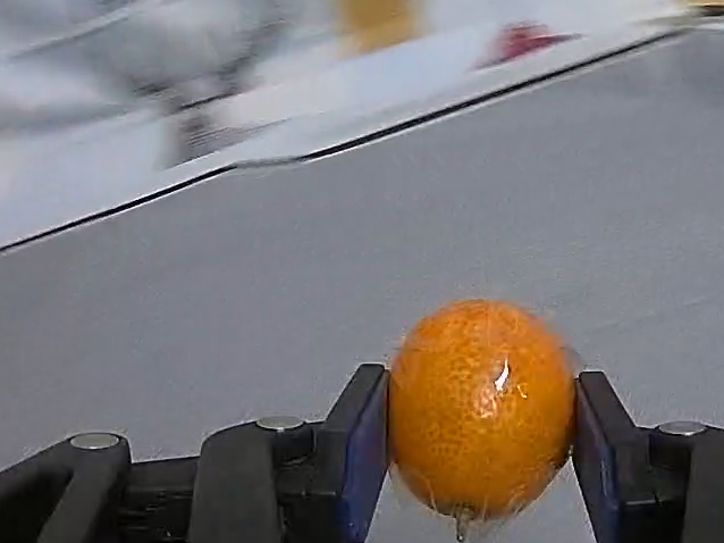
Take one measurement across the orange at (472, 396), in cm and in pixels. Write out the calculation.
True size ≈ 3.3 cm
Edge pixels: (425, 317), (534, 498)
Size in pixels = √((534 - 425)² + (498 - 317)²) = 211 px
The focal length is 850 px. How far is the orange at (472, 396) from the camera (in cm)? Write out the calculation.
Depth = focal length · true size / size in pixels = 850 · 3.3 / 211 = 13.3 cm
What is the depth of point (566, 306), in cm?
41.3
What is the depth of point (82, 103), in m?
0.64
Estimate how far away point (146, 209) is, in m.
0.56
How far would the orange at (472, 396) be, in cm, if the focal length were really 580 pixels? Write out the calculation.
Depth = focal length · true size / size in pixels = 580 · 3.3 / 211 = 9.1 cm
